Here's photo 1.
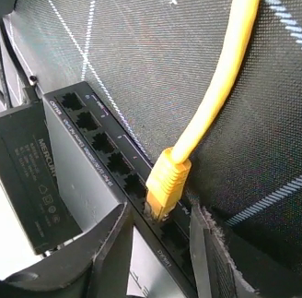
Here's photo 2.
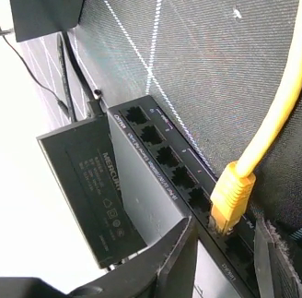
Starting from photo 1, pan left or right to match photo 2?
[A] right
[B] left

[B] left

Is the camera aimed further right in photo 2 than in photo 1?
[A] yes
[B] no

[B] no

